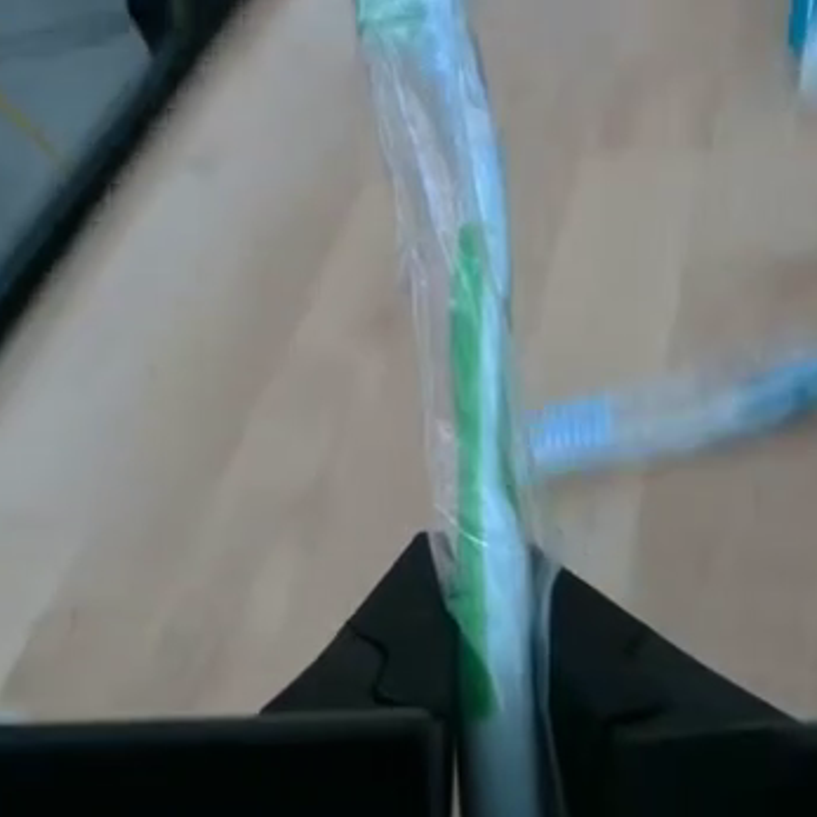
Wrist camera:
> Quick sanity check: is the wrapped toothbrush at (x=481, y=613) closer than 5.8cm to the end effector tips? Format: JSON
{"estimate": true}
